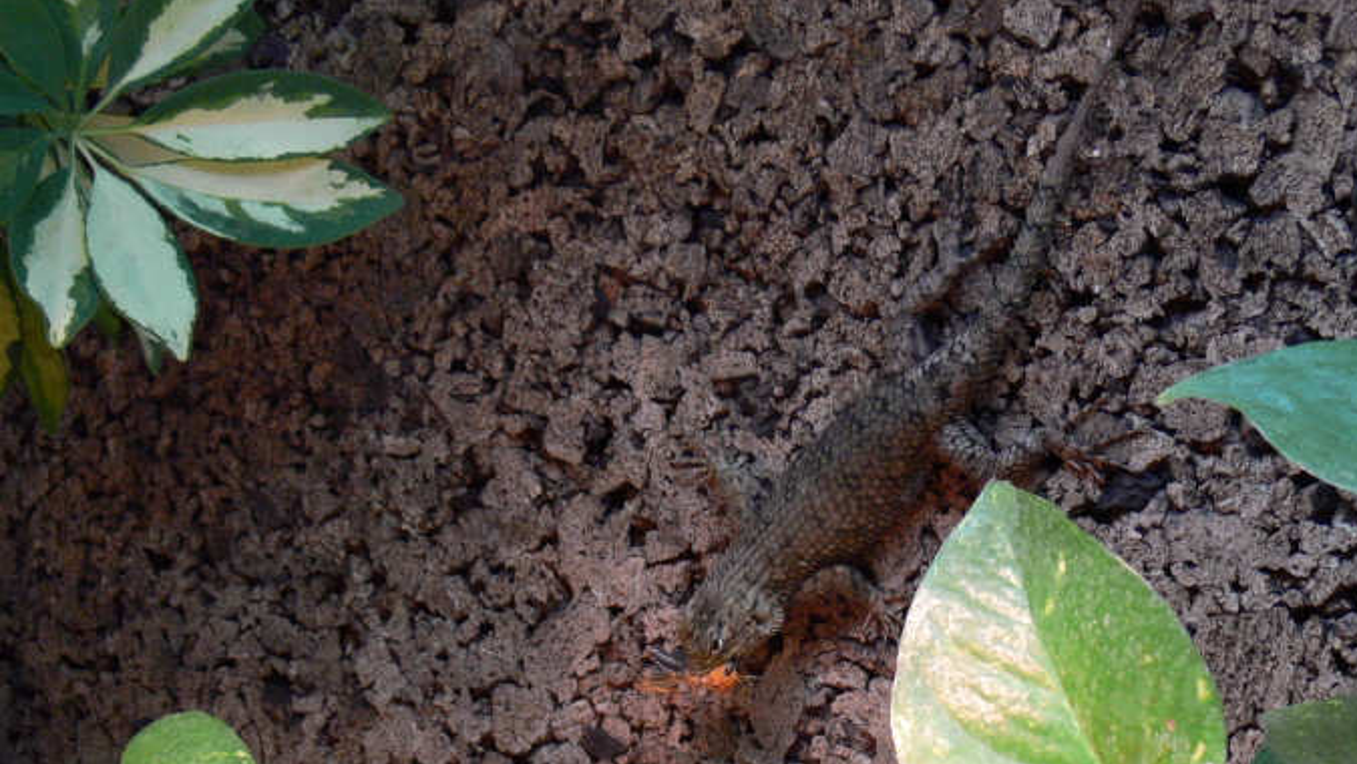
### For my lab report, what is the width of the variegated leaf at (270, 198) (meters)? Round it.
I'd say 0.02 m.

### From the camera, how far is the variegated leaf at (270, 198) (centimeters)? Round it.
About 44 cm from the camera.

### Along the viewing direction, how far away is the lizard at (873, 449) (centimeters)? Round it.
It's 44 cm away.

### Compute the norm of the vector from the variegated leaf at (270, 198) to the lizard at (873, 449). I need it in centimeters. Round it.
About 18 cm.

